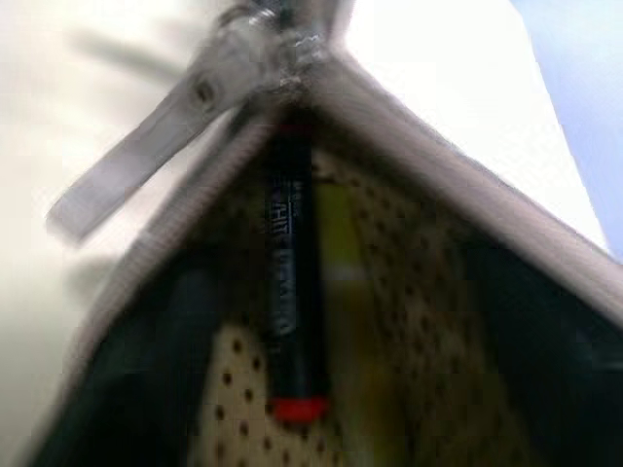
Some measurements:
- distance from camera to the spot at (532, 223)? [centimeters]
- 6.4 centimeters
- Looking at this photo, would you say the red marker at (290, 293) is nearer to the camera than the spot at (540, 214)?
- no
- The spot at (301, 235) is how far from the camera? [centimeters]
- 12.5 centimeters
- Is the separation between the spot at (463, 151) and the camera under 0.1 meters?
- yes
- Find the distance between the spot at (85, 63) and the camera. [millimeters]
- 145 millimeters
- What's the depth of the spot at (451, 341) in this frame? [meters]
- 0.125 meters
